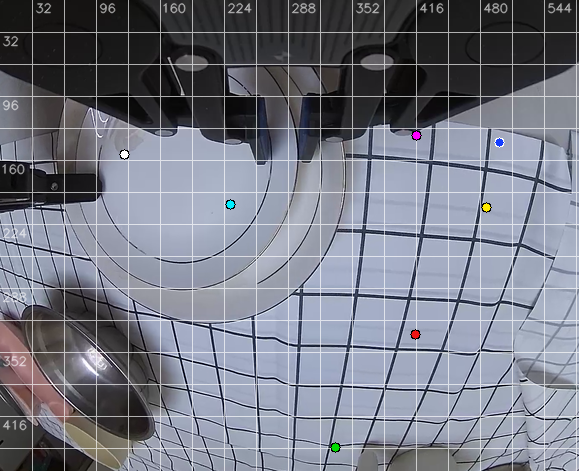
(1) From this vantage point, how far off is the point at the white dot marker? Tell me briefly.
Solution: I'd say 17.9 centimeters.
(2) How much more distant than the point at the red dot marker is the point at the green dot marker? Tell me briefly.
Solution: Estimated 6.5 centimeters.
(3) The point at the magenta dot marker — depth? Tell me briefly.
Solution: Roughly 17.1 centimeters from the viewpoint.
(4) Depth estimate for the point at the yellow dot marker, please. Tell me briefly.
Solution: 17.6 centimeters.
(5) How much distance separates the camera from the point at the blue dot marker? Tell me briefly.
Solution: I'd estimate 15.9 centimeters.
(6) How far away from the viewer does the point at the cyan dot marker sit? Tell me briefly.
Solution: It's about 17.2 centimeters away.
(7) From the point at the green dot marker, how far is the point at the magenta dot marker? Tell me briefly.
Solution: Close to 30.9 centimeters.
